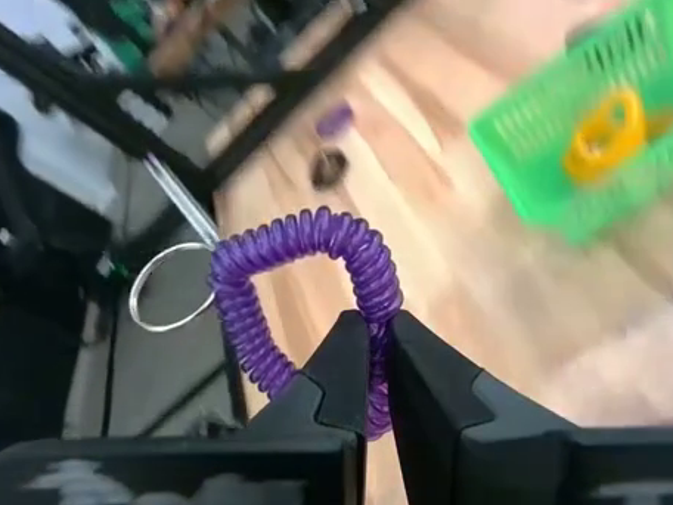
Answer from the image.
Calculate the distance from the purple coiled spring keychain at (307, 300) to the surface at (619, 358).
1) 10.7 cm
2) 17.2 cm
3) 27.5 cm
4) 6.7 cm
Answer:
3) 27.5 cm
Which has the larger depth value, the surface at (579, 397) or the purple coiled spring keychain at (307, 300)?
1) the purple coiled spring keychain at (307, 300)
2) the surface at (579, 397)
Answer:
1) the purple coiled spring keychain at (307, 300)
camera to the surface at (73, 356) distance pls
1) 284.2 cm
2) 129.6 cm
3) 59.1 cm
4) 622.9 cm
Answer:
1) 284.2 cm
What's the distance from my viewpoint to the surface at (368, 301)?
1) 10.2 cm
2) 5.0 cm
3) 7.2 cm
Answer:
1) 10.2 cm
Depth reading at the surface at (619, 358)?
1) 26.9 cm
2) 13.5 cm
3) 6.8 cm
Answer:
1) 26.9 cm
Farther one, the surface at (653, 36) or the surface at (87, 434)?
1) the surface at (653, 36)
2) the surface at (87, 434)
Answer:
2) the surface at (87, 434)
